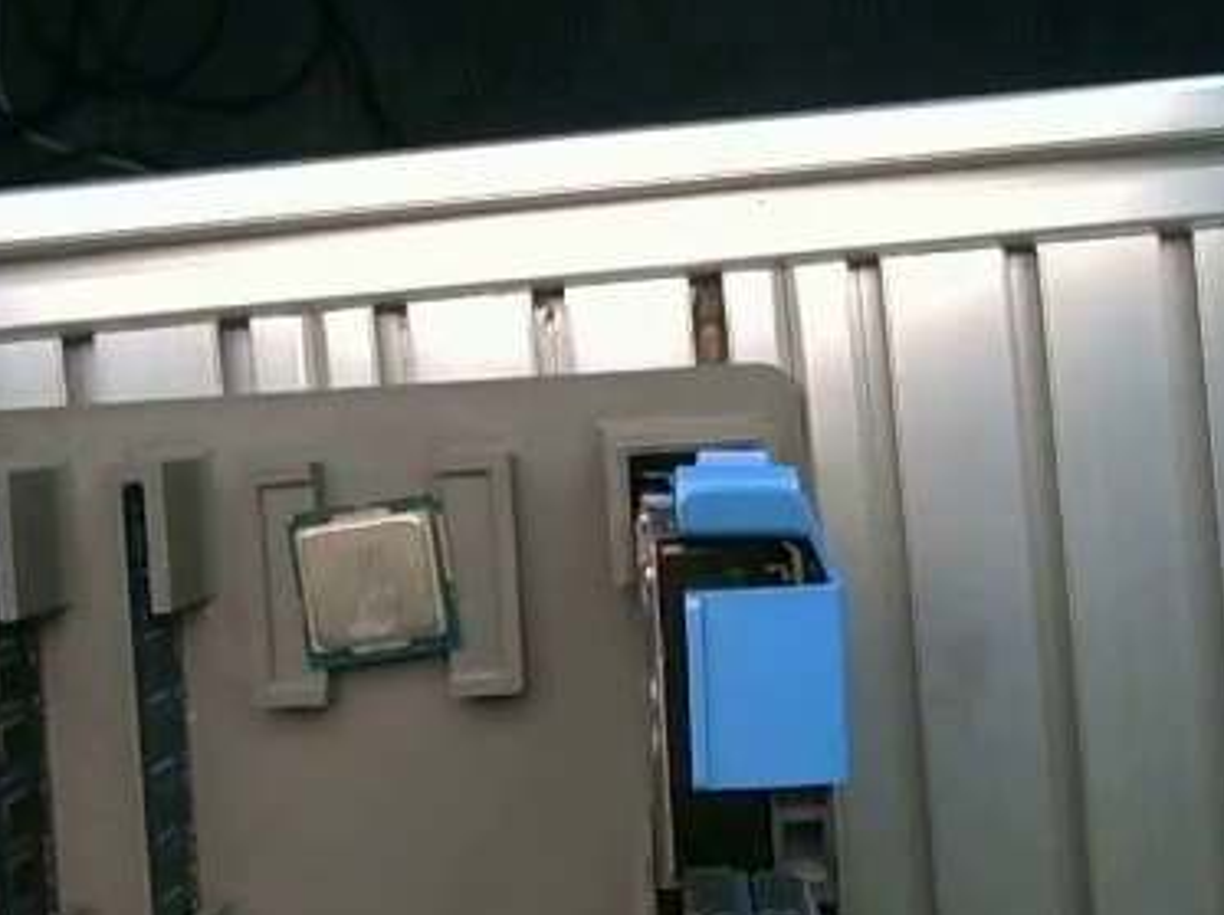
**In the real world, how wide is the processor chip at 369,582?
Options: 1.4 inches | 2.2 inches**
1.4 inches

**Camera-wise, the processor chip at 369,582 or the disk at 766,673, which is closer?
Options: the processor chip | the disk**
the disk

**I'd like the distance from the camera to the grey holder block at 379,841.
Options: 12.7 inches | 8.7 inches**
12.7 inches

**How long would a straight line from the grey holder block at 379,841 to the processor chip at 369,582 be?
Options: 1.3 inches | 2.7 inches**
2.7 inches

